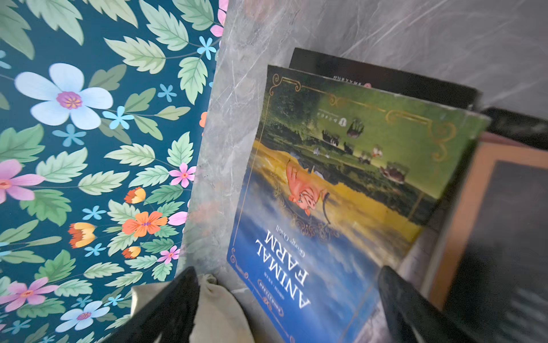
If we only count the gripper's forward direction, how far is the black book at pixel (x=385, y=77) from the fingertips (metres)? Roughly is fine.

That'd be 0.08 metres.

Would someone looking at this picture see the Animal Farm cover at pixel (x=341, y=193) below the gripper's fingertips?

No.

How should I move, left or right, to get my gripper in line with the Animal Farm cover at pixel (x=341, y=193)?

Pretty sure it's right.

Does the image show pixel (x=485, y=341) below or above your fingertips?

Pixel (x=485, y=341) appears below the fingertips in the image.

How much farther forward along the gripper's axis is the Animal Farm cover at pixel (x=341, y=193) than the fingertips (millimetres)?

46 millimetres.

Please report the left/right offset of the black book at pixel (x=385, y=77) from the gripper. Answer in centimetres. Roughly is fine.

7 centimetres right, roughly.

